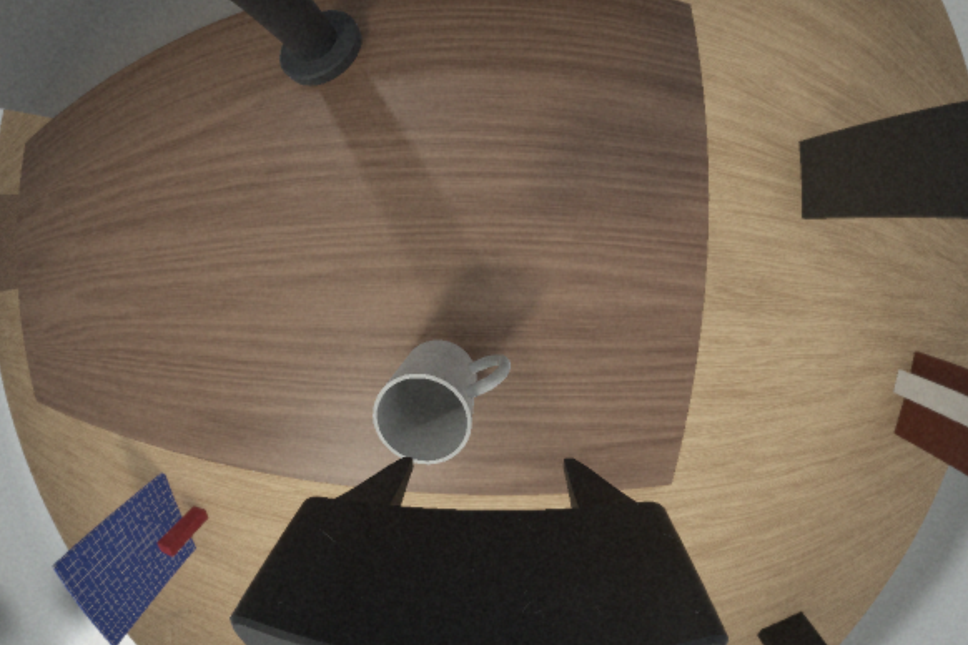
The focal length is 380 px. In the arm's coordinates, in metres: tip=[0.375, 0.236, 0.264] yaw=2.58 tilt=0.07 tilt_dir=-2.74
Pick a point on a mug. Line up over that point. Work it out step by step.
Mug: at (429, 406)
Going straight down, the gripper lands at: (488, 364)
Gap right in the image ≈ -0.059 m
Gap up in the image ≈ -0.043 m
Image right, in the arm's axes = (cos(yaw), sin(yaw)) = (cos(2.58), sin(2.58)) = (-0.846, 0.533)
Image up, in the arm's axes = (-sin(yaw), cos(yaw)) = (-0.533, -0.846)
Move = gap right × image right + gap up × image up = -0.059 × (-0.846, 0.533) + (-0.043) × (-0.533, -0.846) = (0.073, 0.005) m
New position = tip + move = (0.375, 0.236) + (0.073, 0.005) = (0.448, 0.241) m
Length of the move = √(0.073² + 0.005²) = 0.073 m
Lined up before the move (within 0.02 m)? 0.073 ≥ 0.02, so no
